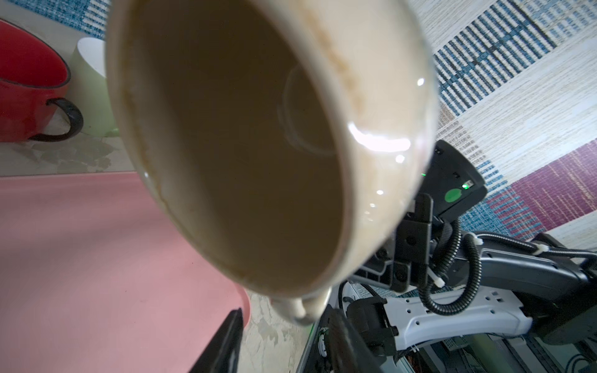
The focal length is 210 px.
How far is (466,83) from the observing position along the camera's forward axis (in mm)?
534

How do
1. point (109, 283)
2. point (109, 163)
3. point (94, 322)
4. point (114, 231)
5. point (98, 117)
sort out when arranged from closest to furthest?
point (94, 322) → point (109, 283) → point (114, 231) → point (98, 117) → point (109, 163)

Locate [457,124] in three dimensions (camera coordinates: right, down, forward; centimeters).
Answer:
(45.4, -13.7, 55.1)

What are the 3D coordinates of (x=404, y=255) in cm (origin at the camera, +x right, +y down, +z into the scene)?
(8.8, 5.2, 15.5)

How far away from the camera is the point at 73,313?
0.20m

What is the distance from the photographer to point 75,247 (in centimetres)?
22.3

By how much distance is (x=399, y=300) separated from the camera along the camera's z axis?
1.215 ft

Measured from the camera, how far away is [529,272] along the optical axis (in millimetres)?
261

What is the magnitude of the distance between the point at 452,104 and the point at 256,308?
0.66m

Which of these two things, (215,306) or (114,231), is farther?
(215,306)

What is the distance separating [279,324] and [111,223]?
0.992ft

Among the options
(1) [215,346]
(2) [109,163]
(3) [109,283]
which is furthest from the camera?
(2) [109,163]

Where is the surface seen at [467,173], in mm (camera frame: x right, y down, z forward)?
(165, -6, 190)

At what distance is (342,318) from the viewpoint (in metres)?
0.09

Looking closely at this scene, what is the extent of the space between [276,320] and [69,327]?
28.2cm

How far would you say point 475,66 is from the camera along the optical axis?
0.52 m

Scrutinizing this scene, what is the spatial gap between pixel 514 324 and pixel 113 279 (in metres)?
0.53

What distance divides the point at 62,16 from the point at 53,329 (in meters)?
0.53

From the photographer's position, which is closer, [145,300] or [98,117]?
[145,300]

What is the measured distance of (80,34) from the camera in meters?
0.41

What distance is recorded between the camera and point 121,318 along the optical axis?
21.9 centimetres

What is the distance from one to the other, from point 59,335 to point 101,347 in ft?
0.11

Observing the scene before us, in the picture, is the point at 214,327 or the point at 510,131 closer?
the point at 214,327
